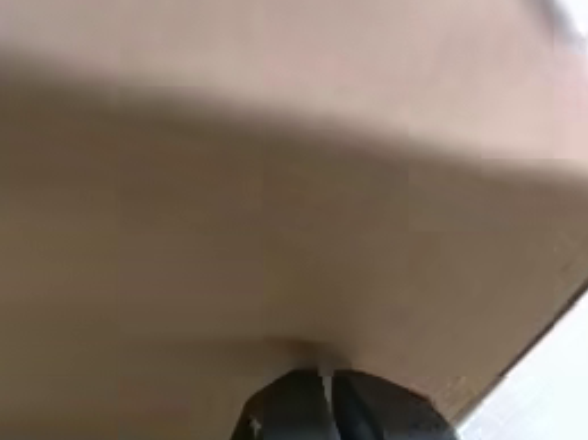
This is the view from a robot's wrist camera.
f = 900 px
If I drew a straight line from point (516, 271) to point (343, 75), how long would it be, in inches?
1.0 inches
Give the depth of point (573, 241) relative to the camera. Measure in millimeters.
83 millimeters
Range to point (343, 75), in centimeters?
7.4 centimeters
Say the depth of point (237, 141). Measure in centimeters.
6.9 centimeters
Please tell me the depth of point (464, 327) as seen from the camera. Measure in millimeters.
92 millimeters
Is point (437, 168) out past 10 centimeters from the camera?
No
